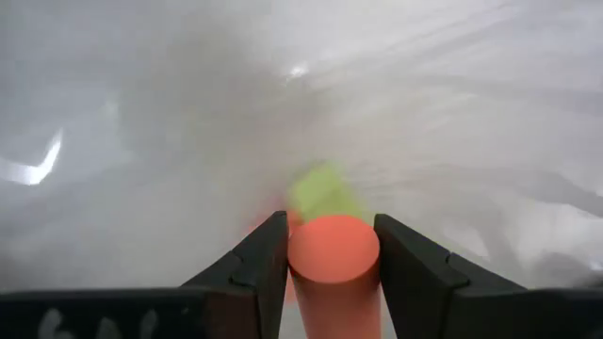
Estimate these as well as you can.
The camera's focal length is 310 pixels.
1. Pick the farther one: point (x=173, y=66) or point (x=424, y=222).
Of point (x=173, y=66) and point (x=424, y=222), the one with the larger depth is point (x=424, y=222).
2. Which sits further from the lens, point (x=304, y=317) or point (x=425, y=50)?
Checking point (x=425, y=50) against point (x=304, y=317), the farther from the camera turns out to be point (x=425, y=50).
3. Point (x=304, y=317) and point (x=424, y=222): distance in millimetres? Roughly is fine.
Straight-line distance, point (x=304, y=317) to point (x=424, y=222): 163 mm.
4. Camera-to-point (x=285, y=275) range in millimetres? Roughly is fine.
The distance between the lens and point (x=285, y=275) is 92 mm.
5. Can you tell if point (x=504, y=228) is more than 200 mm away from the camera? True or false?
true
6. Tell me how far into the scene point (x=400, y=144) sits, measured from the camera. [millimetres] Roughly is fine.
Point (x=400, y=144) lies at roughly 203 mm from the camera.
